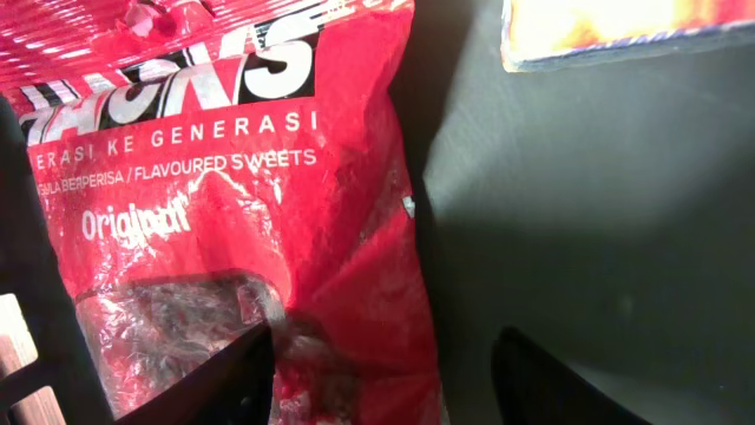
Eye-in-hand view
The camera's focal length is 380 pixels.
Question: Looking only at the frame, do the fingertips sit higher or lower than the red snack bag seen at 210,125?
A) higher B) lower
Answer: B

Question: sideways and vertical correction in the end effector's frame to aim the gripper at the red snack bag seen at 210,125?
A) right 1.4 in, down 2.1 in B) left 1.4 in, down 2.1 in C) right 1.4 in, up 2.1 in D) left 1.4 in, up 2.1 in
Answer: D

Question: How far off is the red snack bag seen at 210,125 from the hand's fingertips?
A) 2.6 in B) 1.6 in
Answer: A

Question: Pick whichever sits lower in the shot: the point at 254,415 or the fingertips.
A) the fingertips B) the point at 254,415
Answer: B

